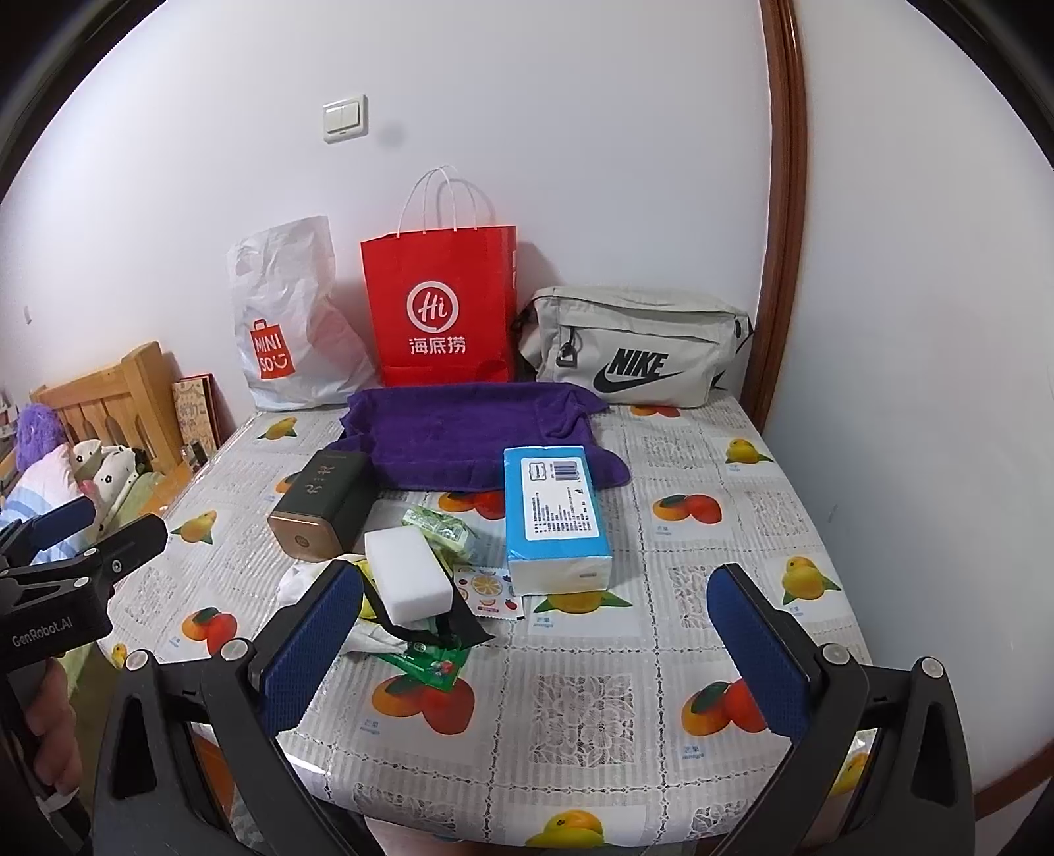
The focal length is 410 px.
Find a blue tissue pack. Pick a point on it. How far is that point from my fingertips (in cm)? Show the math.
Where the fingertips would meet: pixel (538, 559), depth ≈ 12.9 cm
Blue tissue pack: pixel (558, 551), depth ≈ 33.1 cm
Ahead = object depth - fingertip depth = 33.1 - 12.9 = 20.2 cm
Right of the fingertips ≈ 1.8 cm
Down from the fingertips ≈ 5.0 cm
Straight-line distance = √(ahead² + right² + down²) = √(20.2² + 1.8² + 5.0²) = 20.9 cm
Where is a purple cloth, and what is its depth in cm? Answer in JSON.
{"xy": [426, 438], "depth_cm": 56.2}
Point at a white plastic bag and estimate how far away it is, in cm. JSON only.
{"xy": [302, 351], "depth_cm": 55.2}
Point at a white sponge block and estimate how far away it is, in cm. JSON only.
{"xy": [412, 581], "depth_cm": 28.8}
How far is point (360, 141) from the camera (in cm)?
52.8
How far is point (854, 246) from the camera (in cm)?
41.5
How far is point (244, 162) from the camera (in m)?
0.52
